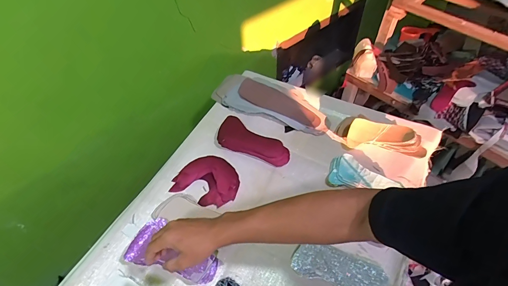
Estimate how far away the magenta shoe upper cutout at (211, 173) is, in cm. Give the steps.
Endpoints: (171, 181), (240, 181)
Physical span ≈ 16.9 cm
Span in the image = 240 - 171 = 69 px
Focal length ≈ 300 px
Distance from the camera = focal length × physical span / span in the image = 300 × 16.9 / 69 = 73.5 cm
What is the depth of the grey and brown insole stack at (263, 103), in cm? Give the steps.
Endpoints: (212, 92), (327, 129)
Physical span ≈ 35.9 cm
Span in the image = √((327 - 212)² + (129 - 92)²) = 121 px
Distance from the camera = focal length × physical span / span in the image = 300 × 35.9 / 121 = 89.0 cm
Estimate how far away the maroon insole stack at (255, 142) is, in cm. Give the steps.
Endpoints: (219, 126), (287, 163)
Physical span ≈ 20.6 cm
Span in the image = √((287 - 219)² + (163 - 126)²) = 77 px
Distance from the camera = focal length × physical span / span in the image = 300 × 20.6 / 77 = 80.3 cm
